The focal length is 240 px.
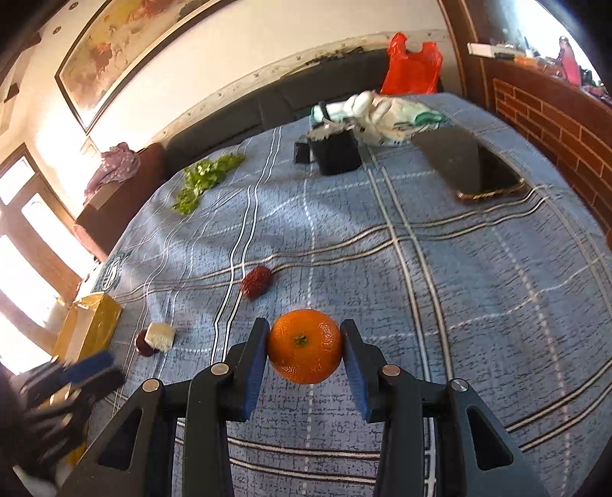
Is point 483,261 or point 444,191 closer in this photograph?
point 483,261

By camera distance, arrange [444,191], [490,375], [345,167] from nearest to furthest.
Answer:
[490,375]
[444,191]
[345,167]

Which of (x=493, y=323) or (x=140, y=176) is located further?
(x=140, y=176)

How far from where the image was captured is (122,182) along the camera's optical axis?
115.6 centimetres

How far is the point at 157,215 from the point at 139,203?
1.188 meters

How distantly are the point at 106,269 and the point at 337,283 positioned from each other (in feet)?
1.837

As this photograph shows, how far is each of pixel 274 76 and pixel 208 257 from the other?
4.931 feet

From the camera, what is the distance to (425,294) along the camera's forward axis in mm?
136

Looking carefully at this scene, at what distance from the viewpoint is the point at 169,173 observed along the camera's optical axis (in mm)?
1487

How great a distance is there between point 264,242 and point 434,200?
169 millimetres

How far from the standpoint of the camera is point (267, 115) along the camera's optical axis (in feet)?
3.823

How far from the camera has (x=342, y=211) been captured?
0.207m

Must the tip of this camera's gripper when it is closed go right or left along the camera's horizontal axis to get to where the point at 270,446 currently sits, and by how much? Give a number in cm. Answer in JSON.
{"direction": "left", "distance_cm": 2.1}

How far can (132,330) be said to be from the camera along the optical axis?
0.796ft

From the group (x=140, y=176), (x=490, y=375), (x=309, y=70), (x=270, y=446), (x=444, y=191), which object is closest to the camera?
(x=490, y=375)

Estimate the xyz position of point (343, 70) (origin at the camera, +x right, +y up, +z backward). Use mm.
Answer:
(229, 1075, -964)

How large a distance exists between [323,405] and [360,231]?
136 millimetres

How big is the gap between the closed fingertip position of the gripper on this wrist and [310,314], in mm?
17

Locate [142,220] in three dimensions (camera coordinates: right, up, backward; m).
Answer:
(-0.418, 0.114, -0.503)

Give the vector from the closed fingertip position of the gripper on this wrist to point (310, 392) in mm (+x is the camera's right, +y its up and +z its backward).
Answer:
(3, -42, 1)

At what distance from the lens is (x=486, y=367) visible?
0.292ft

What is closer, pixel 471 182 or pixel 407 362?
pixel 407 362

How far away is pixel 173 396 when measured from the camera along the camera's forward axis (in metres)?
0.067

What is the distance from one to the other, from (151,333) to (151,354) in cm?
3.5

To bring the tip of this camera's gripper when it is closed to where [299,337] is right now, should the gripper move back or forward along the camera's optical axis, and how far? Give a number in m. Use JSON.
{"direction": "back", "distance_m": 0.023}

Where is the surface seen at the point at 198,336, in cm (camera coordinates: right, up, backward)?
(-9.5, -6.6, -19.3)

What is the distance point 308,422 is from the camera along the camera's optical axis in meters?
0.116
